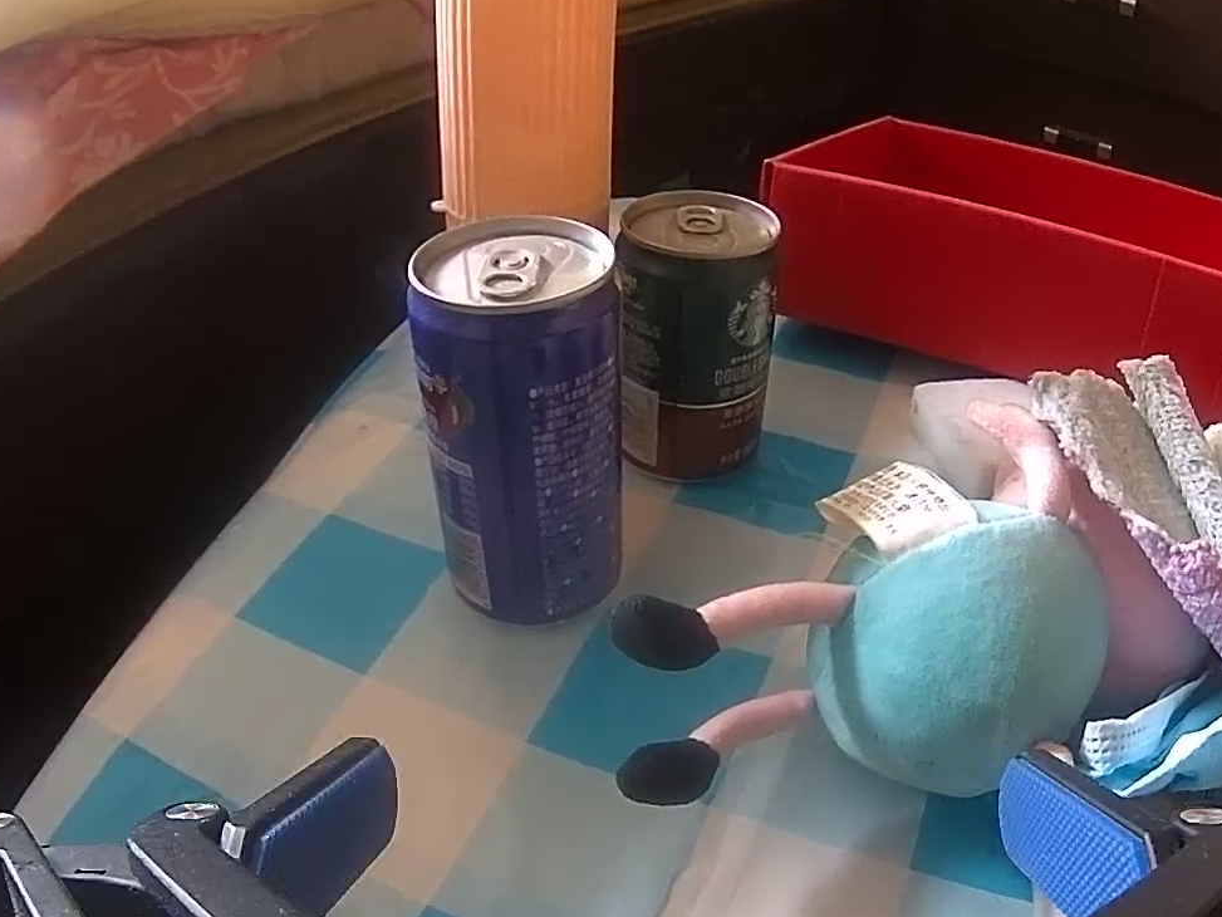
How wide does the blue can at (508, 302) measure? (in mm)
50 millimeters
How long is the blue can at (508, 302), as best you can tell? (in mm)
115 millimeters
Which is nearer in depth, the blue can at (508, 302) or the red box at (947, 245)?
The blue can
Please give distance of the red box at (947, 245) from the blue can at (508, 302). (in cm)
20.7 centimeters
